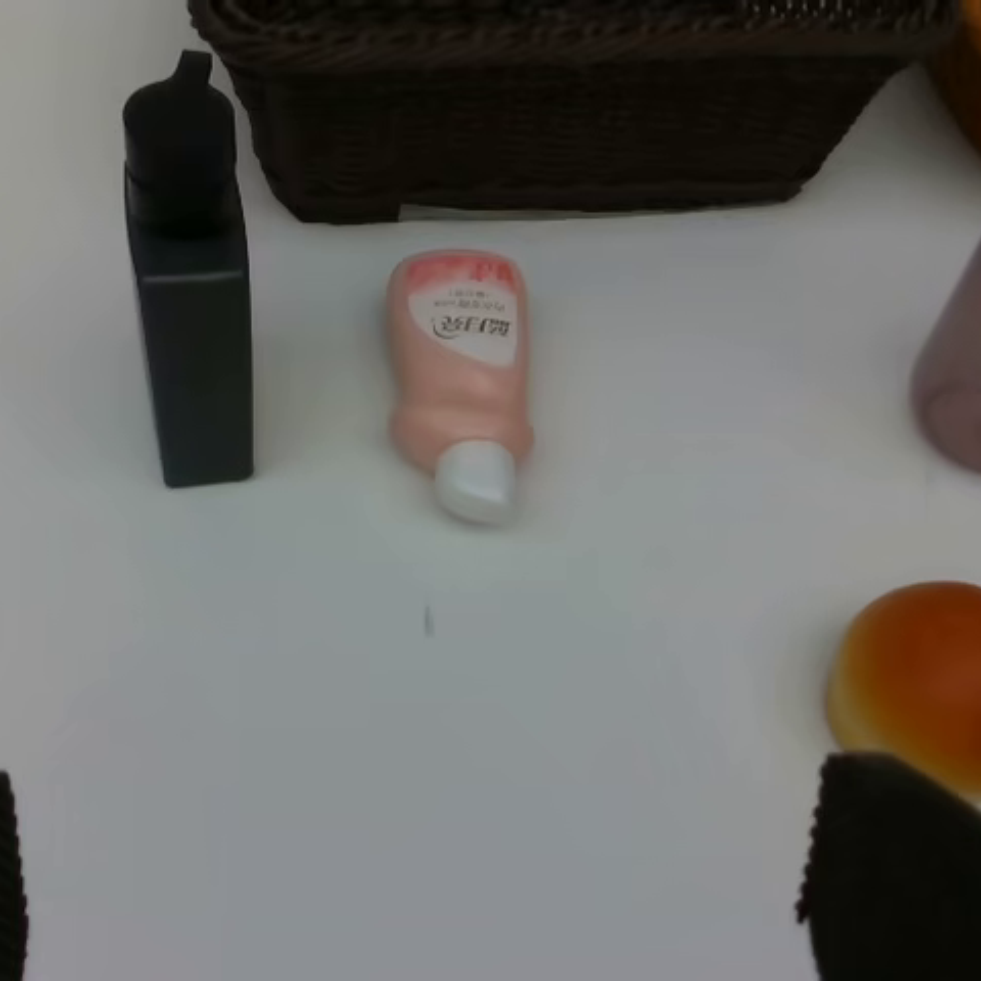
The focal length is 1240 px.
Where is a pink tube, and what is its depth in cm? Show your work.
Pixel: (460, 379)
Opposite edges: (397, 389), (526, 385)
Apparent size = √((526 - 397)² + (389 - 385)²) = 129 px
Real size ≈ 4.7 cm
Distance from the camera = focal length × real size / apparent size = 1240 × 4.7 / 129 = 45.2 cm
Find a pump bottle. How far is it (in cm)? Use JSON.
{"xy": [191, 307], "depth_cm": 37.5}
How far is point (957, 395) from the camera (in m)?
0.465
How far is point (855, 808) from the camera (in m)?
0.111
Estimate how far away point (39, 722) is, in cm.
39.1
